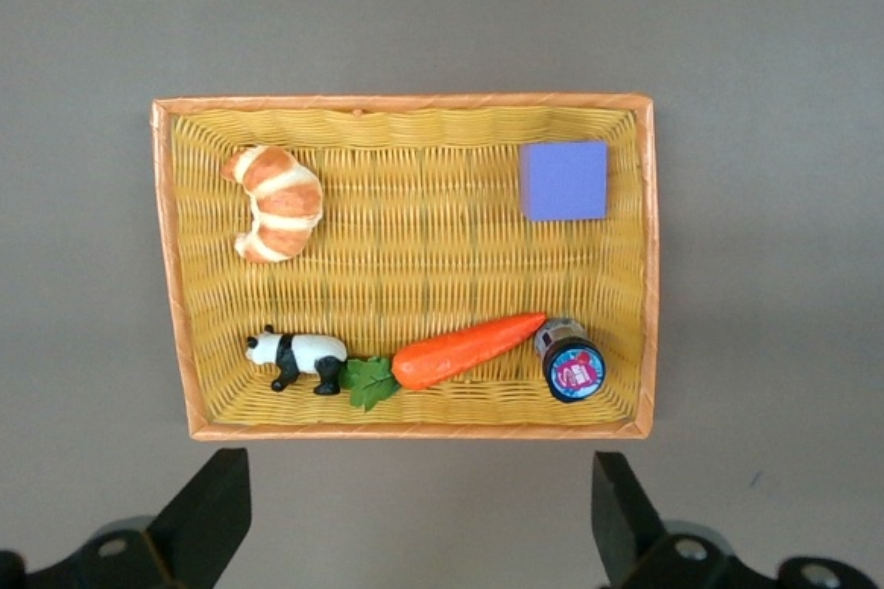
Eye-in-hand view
**Question:** how far forward must the claw go to be level with the basket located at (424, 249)
In millimetres, please. Leave out the unit.
**Answer:** 373

